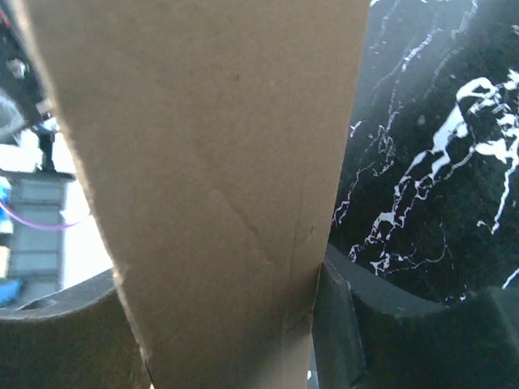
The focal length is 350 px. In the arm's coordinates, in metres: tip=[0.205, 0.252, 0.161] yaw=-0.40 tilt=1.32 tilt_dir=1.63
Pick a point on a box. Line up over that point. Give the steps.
Box: at (200, 88)
Where the gripper would land: (446, 244)
Error right in the image ≈ 0.079 m (measured in the arm's xy plane; from this camera angle, the point appears left of the landing spot)
Error up in the image ≈ 0.020 m
Image right, in the arm's axes = (cos(yaw), sin(yaw)) = (cos(-0.40), sin(-0.40)) = (0.921, -0.389)
Image up, in the arm's axes = (-sin(yaw), cos(yaw)) = (0.389, 0.921)
Move = error right · image right + error up · image up = 0.079 · (0.921, -0.389) + 0.020 · (0.389, 0.921) = (0.081, -0.012) m
Goal = tip + move = (0.205, 0.252) + (0.081, -0.012) = (0.286, 0.240) m
Length of the move = √(0.081² + (-0.012)²) = 0.082 m
Lined up already (within 0.02 m)? 0.082 ≥ 0.02, so no
